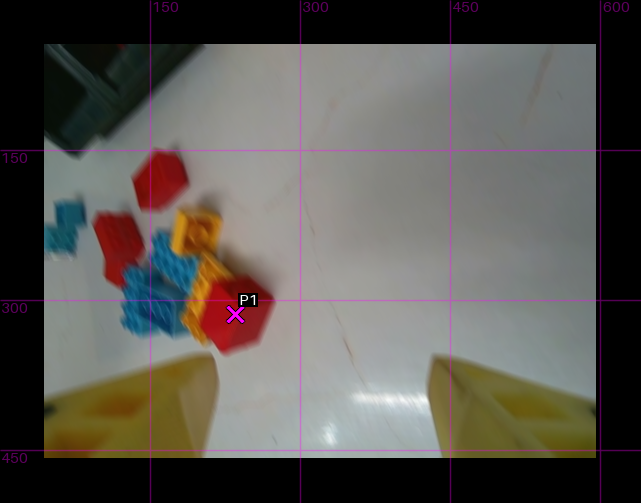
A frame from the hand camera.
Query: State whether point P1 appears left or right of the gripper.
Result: left
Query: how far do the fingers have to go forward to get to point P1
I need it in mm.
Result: 102
